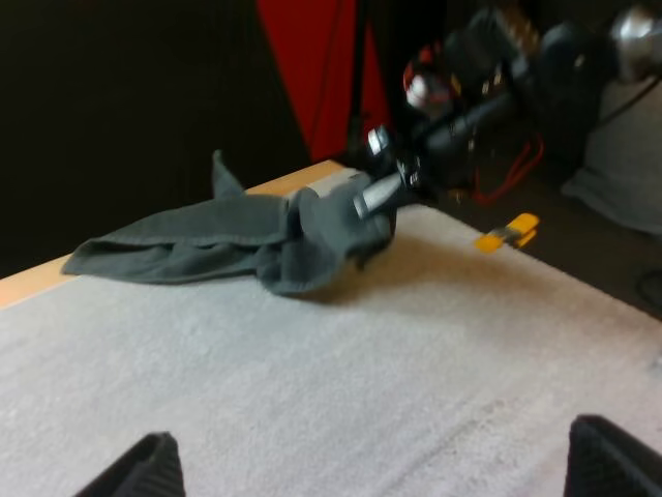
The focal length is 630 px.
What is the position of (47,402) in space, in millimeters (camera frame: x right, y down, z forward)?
(-226, 108, 483)

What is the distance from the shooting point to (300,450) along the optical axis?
0.467 meters

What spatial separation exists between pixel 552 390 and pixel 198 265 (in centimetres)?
34.4

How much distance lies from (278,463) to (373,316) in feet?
0.612

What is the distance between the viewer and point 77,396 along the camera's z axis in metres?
0.492

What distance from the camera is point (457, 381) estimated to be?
53.5 cm

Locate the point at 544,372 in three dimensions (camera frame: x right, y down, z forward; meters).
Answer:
(0.175, 0.098, 0.552)

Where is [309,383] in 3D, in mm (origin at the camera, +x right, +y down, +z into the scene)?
(-28, 103, 525)

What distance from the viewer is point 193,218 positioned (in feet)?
2.234

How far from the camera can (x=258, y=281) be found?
0.631 meters

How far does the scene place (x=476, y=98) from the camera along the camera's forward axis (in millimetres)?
518

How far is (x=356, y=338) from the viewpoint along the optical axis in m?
0.573

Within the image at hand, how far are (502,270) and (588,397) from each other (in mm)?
185

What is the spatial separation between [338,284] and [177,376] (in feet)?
0.624

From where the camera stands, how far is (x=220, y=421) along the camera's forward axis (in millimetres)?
485

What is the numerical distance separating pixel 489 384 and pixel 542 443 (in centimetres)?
6.7

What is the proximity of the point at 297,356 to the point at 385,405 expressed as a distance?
0.296 ft

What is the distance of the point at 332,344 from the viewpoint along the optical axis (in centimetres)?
56.5
